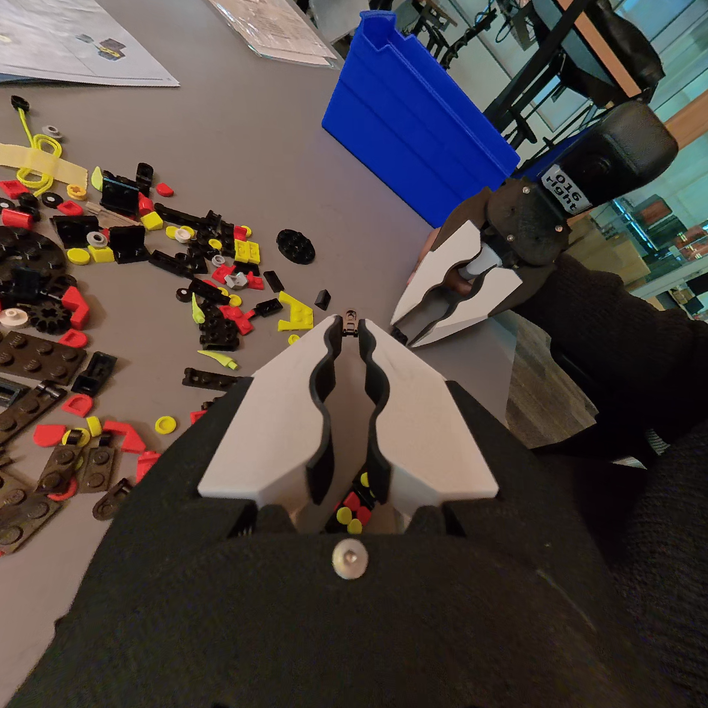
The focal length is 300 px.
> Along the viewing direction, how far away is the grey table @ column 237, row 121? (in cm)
27.1 centimetres
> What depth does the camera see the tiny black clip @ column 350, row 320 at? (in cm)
14.3 centimetres
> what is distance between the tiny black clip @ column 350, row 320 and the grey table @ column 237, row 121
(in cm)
25.4 centimetres
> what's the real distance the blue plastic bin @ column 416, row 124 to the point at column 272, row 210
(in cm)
21.1 centimetres
